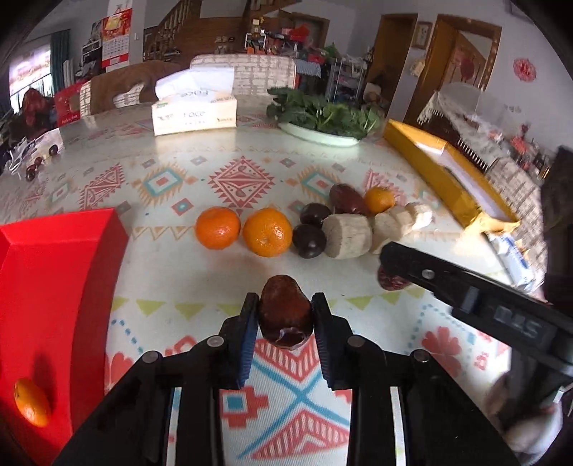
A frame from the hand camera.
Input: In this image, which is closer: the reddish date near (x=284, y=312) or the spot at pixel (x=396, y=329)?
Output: the reddish date near (x=284, y=312)
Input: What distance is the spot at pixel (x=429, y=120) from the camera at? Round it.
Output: ~130 centimetres
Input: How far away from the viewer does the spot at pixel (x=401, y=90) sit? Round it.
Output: ~213 centimetres
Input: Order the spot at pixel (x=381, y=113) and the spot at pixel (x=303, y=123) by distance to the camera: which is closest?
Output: the spot at pixel (x=303, y=123)
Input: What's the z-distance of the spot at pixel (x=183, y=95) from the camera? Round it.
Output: ~27 centimetres
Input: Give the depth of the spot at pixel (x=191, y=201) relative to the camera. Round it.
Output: ~20 centimetres
